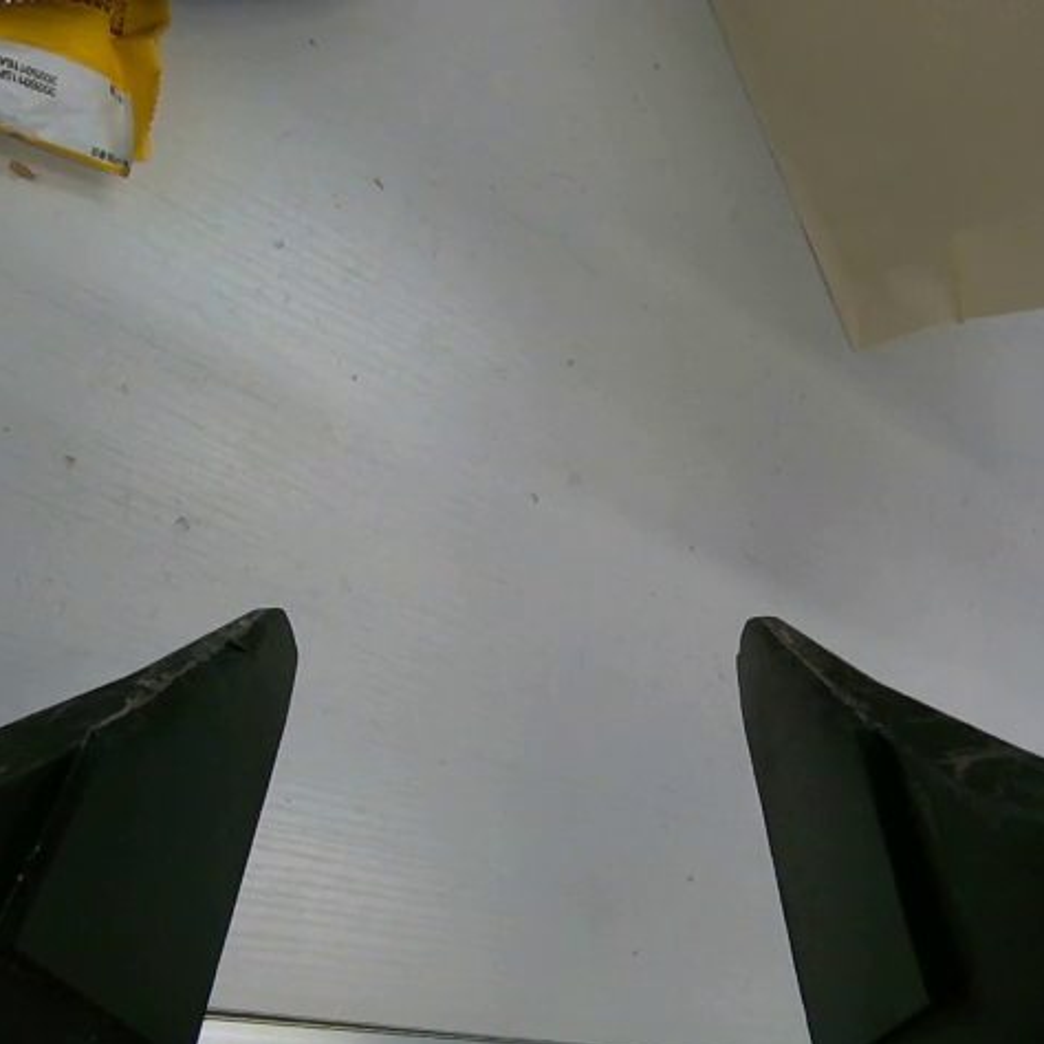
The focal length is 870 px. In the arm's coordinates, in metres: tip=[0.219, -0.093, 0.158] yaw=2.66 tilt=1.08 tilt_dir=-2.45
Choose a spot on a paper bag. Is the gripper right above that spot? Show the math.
Paper bag: pixel (987, 155)
Where the gripper would land: (254, 616)
Offset right in the image ≈ 0.258 m
Offset up in the image ≈ 0.184 m
Image right, in the arm's axes = (cos(yaw), sin(yaw)) = (cos(2.66), sin(2.66)) = (-0.886, 0.463)
Image up, in the arm's axes = (-sin(yaw), cos(yaw)) = (-0.463, -0.886)
Move = offset right · image right + offset up · image up = 0.258 · (-0.886, 0.463) + 0.184 · (-0.463, -0.886) = (-0.314, -0.044) m
New position = tip + move = (0.219, -0.093) + (-0.314, -0.044) = (-0.095, -0.137) m
Length of the move = √((-0.314)² + (-0.044)²) = 0.317 m
Lined up (within 0.02 m)? 0.317 ≥ 0.02, so no
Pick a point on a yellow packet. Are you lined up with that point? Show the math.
Yellow packet: pixel (62, 75)
Where the gripper would land: (254, 616)
Offset right in the image ≈ -0.060 m
Offset up in the image ≈ 0.141 m
Image right, in the arm's axes = (cos(yaw), sin(yaw)) = (cos(2.66), sin(2.66)) = (-0.886, 0.463)
Image up, in the arm's axes = (-sin(yaw), cos(yaw)) = (-0.463, -0.886)
Move = offset right · image right + offset up · image up = -0.060 · (-0.886, 0.463) + 0.141 · (-0.463, -0.886) = (-0.012, -0.153) m
New position = tip + move = (0.219, -0.093) + (-0.012, -0.153) = (0.207, -0.246) m
Length of the move = √((-0.012)² + (-0.153)²) = 0.153 m
Lined up (within 0.02 m)? 0.153 ≥ 0.02, so no
